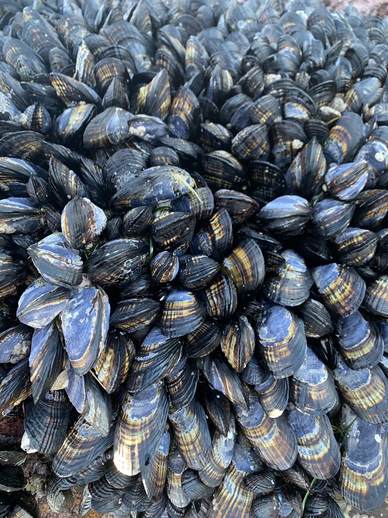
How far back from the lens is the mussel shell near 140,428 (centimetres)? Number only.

31.3

